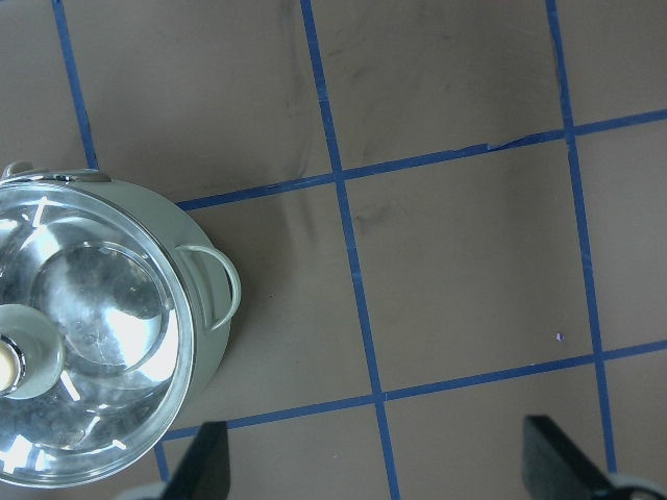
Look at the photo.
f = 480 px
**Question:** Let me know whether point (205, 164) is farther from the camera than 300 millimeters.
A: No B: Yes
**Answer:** B

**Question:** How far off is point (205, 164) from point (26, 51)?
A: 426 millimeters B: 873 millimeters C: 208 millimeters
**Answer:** C

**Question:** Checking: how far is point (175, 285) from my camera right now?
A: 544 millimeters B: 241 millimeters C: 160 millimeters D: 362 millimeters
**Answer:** D

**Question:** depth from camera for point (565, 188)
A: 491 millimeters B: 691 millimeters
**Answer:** A

